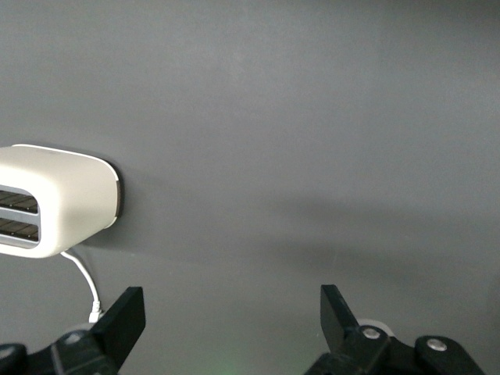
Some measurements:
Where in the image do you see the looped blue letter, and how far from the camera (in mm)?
There isn't a looped blue letter in this view.
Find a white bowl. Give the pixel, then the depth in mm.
I don't see any white bowl in this image.
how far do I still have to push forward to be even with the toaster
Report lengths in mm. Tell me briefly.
Approximately 236 millimeters.
